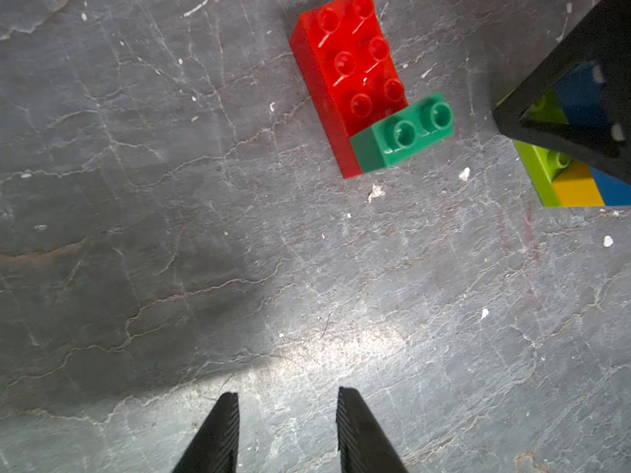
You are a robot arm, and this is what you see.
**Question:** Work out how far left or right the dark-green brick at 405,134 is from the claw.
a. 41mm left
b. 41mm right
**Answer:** b

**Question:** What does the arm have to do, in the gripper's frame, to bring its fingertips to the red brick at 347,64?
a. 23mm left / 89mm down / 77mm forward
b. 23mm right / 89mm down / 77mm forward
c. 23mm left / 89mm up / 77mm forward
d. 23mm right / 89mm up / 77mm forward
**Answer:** d

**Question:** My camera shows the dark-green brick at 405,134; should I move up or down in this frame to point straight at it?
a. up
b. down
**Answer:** a

